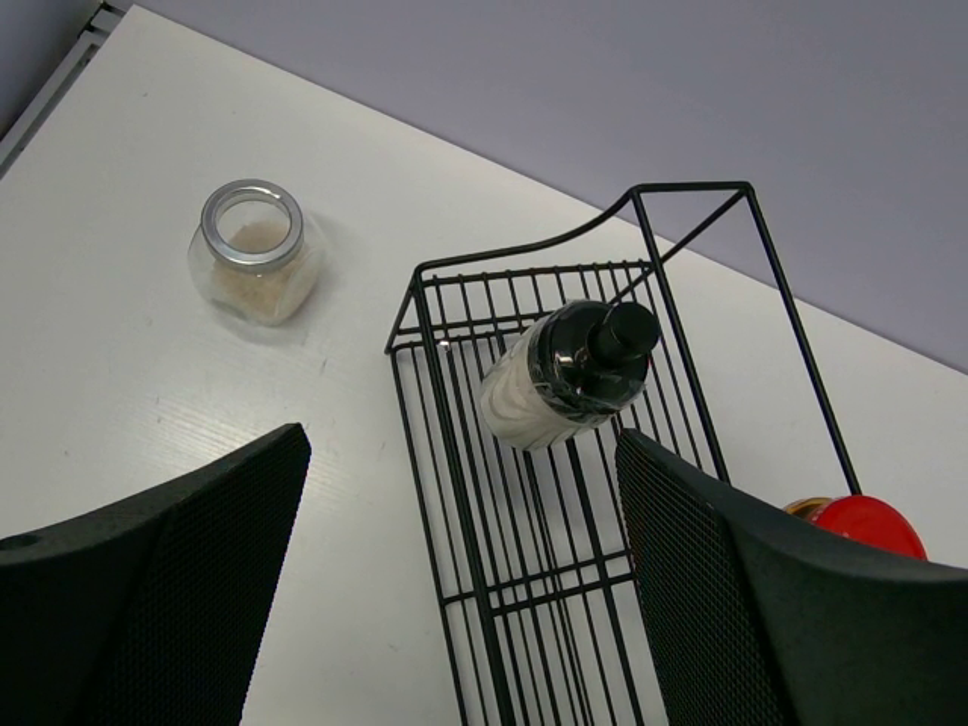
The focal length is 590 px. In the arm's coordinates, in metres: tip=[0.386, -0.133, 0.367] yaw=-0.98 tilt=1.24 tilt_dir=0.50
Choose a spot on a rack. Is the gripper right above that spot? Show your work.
Rack: at (522, 528)
Going straight down, the gripper lands at: (361, 531)
Error right in the image: about 0.134 m
Error up in the image: about 0.005 m
Image right, in the arm's axes = (cos(yaw), sin(yaw)) = (cos(-0.98), sin(-0.98)) = (0.557, -0.830)
Image up, in the arm's axes = (-sin(yaw), cos(yaw)) = (0.830, 0.557)
Move = error right * image right + error up * image up = 0.134 * (0.557, -0.830) + 0.005 * (0.830, 0.557) = (0.079, -0.108) m
Target = tip + move = (0.386, -0.133) + (0.079, -0.108) = (0.465, -0.241) m
Distance to move = sqrt(0.079^2 + (-0.108)^2) = 0.134 m
Lined up (within 0.02 m)? 0.134 >= 0.02, so no
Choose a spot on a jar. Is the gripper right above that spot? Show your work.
Jar: at (257, 250)
Going straight down, the gripper lands at: (361, 531)
Error right in the image: about -0.093 m
Error up in the image: about 0.181 m
Image right, in the arm's axes = (cos(yaw), sin(yaw)) = (cos(-0.98), sin(-0.98)) = (0.557, -0.830)
Image up, in the arm's axes = (-sin(yaw), cos(yaw)) = (0.830, 0.557)
Move = error right * image right + error up * image up = -0.093 * (0.557, -0.830) + 0.181 * (0.830, 0.557) = (0.098, 0.178) m
Target = tip + move = (0.386, -0.133) + (0.098, 0.178) = (0.484, 0.045) m
Distance to move = sqrt(0.098^2 + 0.178^2) = 0.203 m
Lined up (within 0.02 m)? 0.203 >= 0.02, so no
